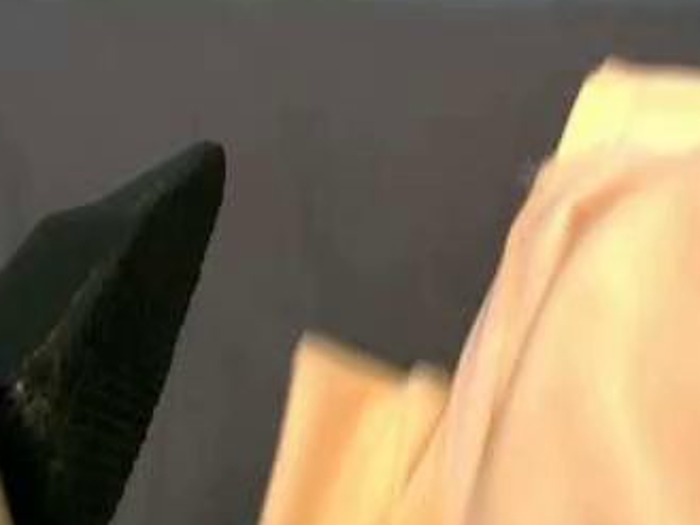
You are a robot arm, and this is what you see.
I want to know how far the spot at column 324, row 149 is from the camera. Give it in centimeters. Answer in JSON.
Answer: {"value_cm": 35.2}
how far the spot at column 477, row 100 from the spot at column 258, row 243
Give it in centimeters. Answer in JSON.
Answer: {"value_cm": 15.2}
What's the camera's distance to the spot at column 477, row 100? Give it in centimeters. Answer in JSON.
Answer: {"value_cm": 39.3}
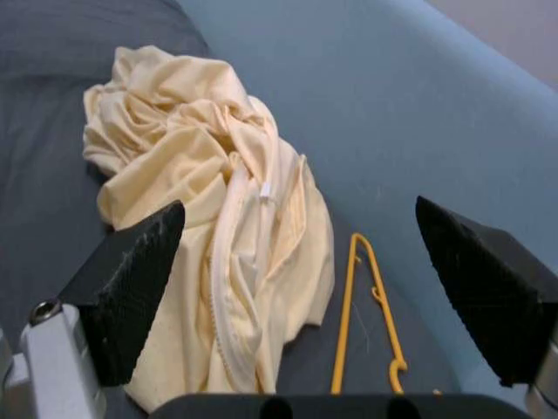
I want to know how far the spot at column 15, row 215 is from the camera. Give it in centimeters. Answer in JSON.
Answer: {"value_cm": 28.1}
how far the spot at column 63, row 202 from the garment at column 200, row 192
Give it in centimeters. Answer in JSON.
Answer: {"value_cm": 16.0}
What's the camera's distance to the garment at column 200, row 192? Give it in centimeters. Answer in JSON.
Answer: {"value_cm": 29.1}
